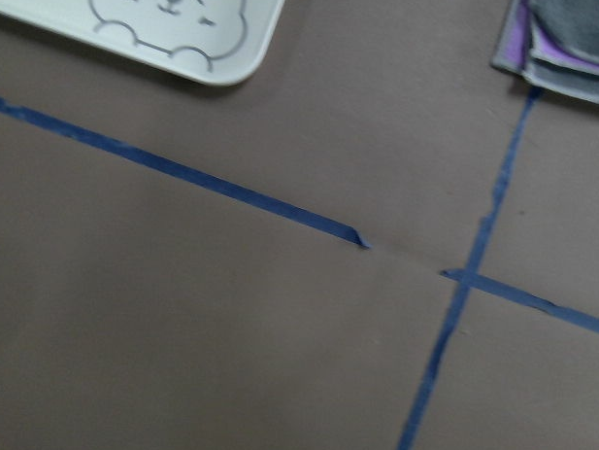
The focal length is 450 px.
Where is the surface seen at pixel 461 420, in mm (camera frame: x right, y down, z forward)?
(114, 137, 315)

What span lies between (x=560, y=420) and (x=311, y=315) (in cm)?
19.4

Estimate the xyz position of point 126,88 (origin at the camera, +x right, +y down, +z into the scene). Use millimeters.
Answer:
(-120, -95, 313)

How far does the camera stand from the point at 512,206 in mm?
321

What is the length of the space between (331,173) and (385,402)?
165mm

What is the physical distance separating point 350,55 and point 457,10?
0.085 meters

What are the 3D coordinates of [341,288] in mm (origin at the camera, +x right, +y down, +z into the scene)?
(29, 44, 315)

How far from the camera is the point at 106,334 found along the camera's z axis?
12.09 inches

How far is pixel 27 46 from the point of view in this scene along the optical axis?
0.311m

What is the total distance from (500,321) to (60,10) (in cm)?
37.7

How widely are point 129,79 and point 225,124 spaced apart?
0.074 m

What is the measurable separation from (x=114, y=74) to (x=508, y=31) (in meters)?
0.281

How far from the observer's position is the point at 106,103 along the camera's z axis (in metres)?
0.312

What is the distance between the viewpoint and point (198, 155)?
1.029 ft

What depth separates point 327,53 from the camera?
32.0 centimetres

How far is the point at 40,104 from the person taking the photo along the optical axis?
0.310m

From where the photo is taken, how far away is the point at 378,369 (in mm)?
314

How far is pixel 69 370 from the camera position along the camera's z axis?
1.002 feet
